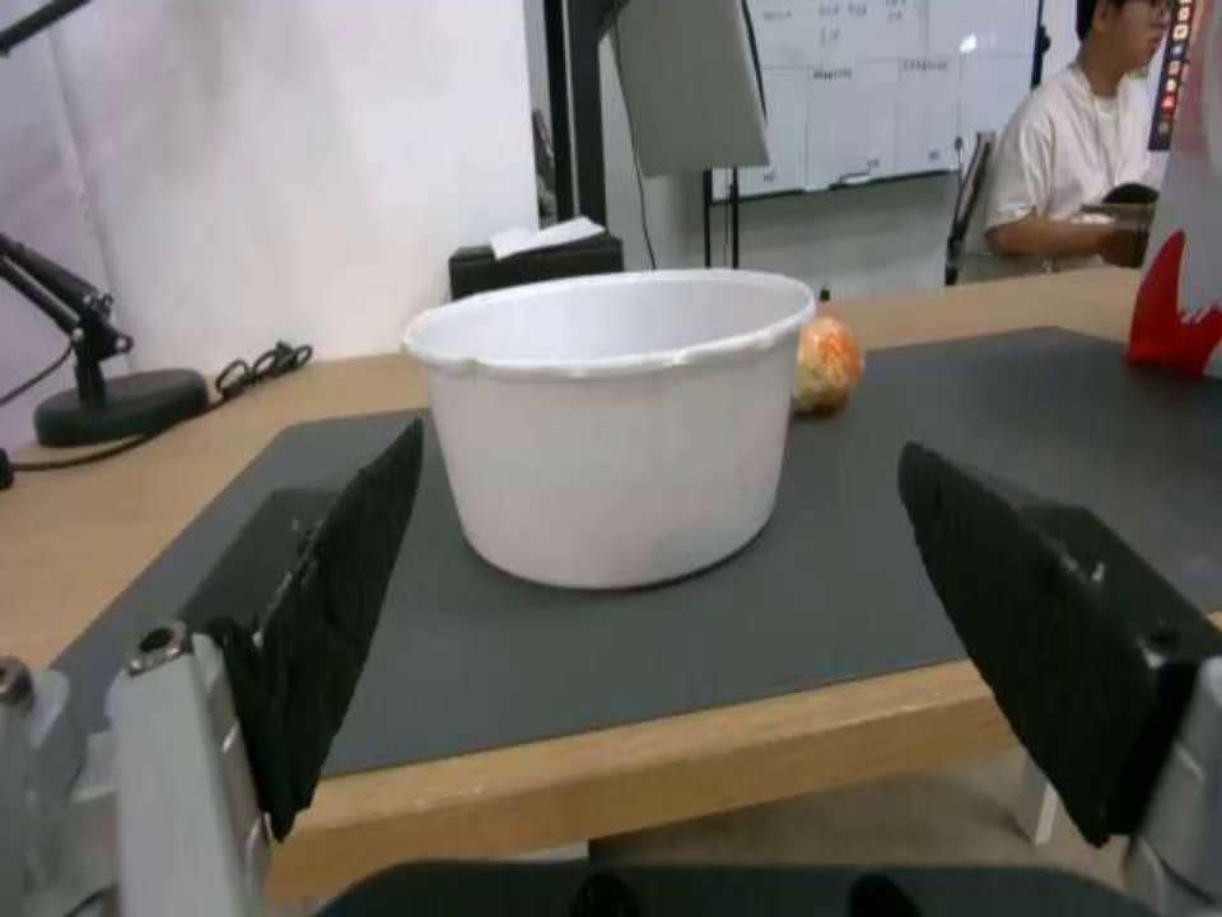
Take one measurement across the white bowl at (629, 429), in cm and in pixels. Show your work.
True size ~ 17.5 cm
Edge pixels: (443, 450), (788, 412)
Size in pixels = sqrt((788 - 443)**2 + (450 - 412)**2) = 347 px
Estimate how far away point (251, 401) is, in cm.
65.0
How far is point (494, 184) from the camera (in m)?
0.782
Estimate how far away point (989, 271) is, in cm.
196.6
